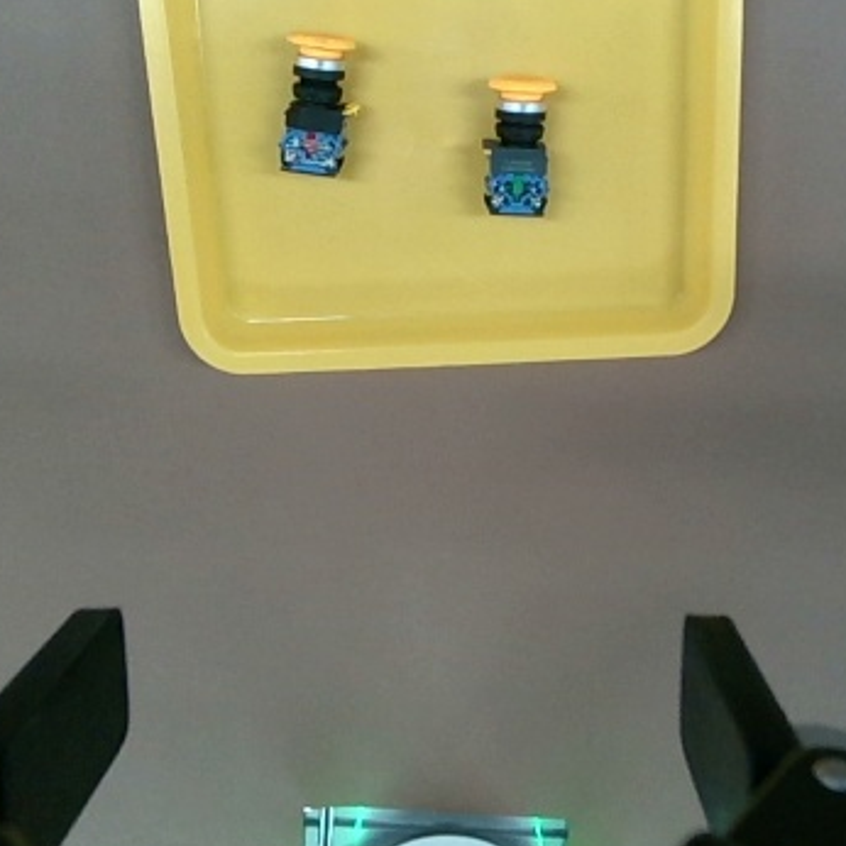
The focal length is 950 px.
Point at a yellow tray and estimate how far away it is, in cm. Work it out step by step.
Position in the image: (370, 267)
Endpoints: (157, 145), (736, 119)
Size in pixels = √((736 - 157)² + (145 - 119)²) = 580 px
Actual size ≈ 33.1 cm
Depth = focal length × actual size / size in pixels = 950 × 33.1 / 580 = 54.2 cm
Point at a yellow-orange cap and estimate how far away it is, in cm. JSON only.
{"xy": [311, 45], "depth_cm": 52.2}
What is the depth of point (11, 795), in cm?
11.3
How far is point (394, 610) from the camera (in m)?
0.653
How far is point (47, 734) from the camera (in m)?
0.121
